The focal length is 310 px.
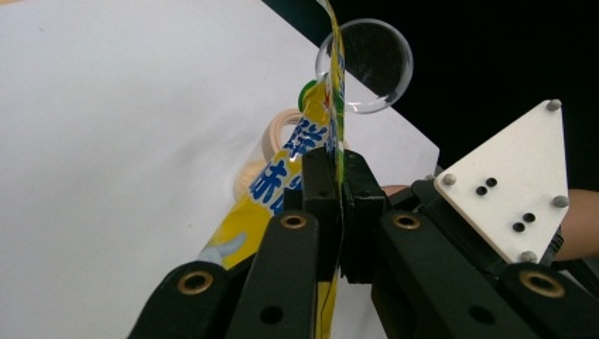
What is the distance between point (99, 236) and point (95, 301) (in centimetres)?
4.7

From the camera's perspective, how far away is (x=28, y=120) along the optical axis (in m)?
0.250

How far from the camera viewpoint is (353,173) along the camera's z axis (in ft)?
0.309

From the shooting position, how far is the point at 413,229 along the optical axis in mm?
71

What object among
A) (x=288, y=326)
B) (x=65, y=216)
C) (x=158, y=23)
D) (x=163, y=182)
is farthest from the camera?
(x=158, y=23)

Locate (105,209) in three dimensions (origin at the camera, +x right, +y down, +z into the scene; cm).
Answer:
(-15.5, 3.2, 24.3)

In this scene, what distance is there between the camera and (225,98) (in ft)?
1.195

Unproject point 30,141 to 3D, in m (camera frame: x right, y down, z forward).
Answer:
(-0.215, -0.022, 0.243)

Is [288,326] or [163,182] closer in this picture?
[288,326]

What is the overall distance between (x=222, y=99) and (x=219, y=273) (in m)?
0.327

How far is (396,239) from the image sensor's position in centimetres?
6.7

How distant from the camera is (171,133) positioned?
12.06 inches

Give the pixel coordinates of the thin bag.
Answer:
(321, 134)

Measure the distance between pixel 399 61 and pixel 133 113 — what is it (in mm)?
250

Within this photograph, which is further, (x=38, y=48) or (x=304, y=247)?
(x=38, y=48)

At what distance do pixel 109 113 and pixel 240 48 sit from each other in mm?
205

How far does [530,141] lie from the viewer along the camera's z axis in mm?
151

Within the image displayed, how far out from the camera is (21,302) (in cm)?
19.4
